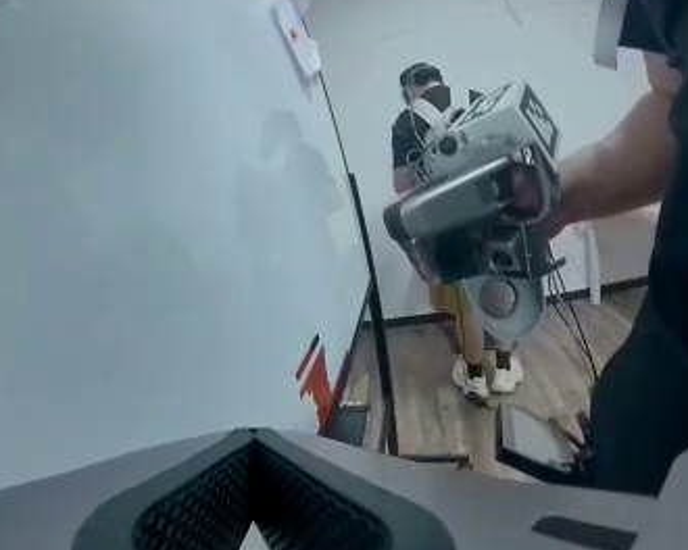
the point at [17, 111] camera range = 6.7cm
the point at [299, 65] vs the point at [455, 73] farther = the point at [455, 73]
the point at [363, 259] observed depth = 86.7cm
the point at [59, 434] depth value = 7.4cm
